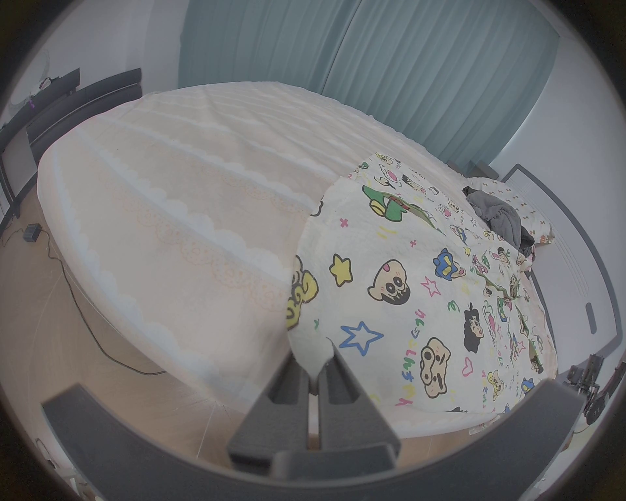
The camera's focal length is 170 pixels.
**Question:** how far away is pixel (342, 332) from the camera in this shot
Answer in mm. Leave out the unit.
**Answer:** 92

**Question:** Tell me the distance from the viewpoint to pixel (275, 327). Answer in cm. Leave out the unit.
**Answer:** 9.0

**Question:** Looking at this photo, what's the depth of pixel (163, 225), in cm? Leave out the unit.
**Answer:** 10.0

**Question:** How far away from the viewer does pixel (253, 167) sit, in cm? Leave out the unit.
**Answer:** 16.9

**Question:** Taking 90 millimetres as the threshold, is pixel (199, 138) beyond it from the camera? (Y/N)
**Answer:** Y

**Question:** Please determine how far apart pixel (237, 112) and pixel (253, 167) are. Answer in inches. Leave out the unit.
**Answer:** 9.7

